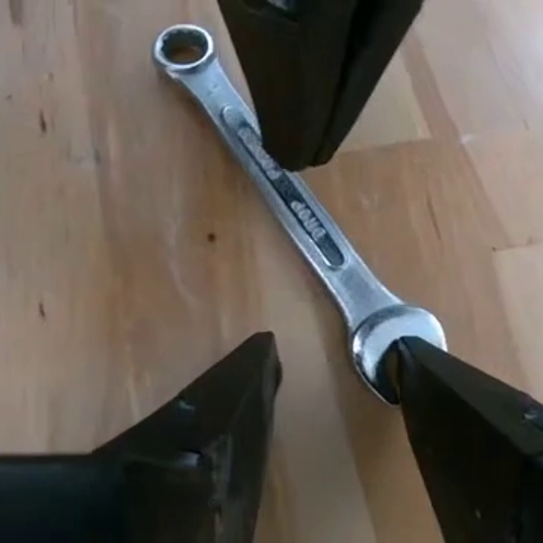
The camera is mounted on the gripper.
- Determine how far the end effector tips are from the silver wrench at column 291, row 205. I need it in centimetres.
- 3.7 centimetres, roughly.
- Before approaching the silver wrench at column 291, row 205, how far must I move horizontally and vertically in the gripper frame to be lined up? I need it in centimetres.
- Move 1.1 centimetres to the left and 3.2 centimetres up.
